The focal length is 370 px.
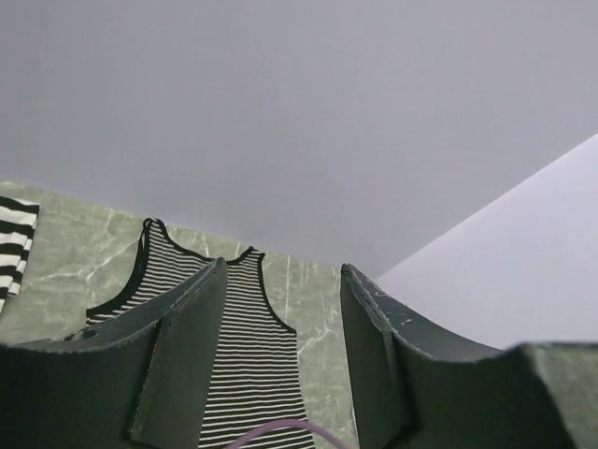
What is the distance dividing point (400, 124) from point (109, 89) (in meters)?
0.485

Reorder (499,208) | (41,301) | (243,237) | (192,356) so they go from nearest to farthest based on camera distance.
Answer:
(192,356), (41,301), (243,237), (499,208)

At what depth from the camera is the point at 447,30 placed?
54.6 centimetres

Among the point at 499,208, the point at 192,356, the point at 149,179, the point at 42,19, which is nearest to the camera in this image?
the point at 192,356

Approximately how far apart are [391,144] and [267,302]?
422 mm

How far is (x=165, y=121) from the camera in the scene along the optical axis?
0.579 meters

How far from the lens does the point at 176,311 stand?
9.1 cm

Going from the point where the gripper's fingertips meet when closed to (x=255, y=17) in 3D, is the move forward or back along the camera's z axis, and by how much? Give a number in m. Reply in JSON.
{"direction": "forward", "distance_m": 0.332}

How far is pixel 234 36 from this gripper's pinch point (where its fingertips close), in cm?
45.0

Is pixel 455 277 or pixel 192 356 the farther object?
pixel 455 277

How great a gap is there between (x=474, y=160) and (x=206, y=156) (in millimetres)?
564

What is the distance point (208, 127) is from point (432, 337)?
586mm

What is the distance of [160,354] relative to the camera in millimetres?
80

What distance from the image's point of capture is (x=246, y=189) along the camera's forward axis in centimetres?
73.3

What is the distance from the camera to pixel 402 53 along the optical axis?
56.2 centimetres

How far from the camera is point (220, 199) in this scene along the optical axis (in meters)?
0.740

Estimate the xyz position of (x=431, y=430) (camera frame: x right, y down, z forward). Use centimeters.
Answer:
(2.1, 3.2, 5.7)

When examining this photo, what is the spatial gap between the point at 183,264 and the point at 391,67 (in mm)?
519

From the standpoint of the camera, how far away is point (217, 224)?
0.801 meters

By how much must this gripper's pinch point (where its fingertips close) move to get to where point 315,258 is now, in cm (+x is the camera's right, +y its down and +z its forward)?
(5.4, 6.8, 84.4)

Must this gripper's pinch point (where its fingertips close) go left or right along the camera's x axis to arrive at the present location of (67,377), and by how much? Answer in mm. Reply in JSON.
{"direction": "left", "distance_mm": 25}

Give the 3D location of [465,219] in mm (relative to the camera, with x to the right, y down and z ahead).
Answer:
(451, -20, 977)

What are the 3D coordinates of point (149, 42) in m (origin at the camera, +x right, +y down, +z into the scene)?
(-0.196, -0.245, 0.482)

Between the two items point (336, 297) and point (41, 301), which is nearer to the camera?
point (41, 301)

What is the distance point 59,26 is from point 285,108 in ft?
1.050

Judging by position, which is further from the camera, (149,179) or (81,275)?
(149,179)

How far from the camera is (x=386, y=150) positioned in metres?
0.720
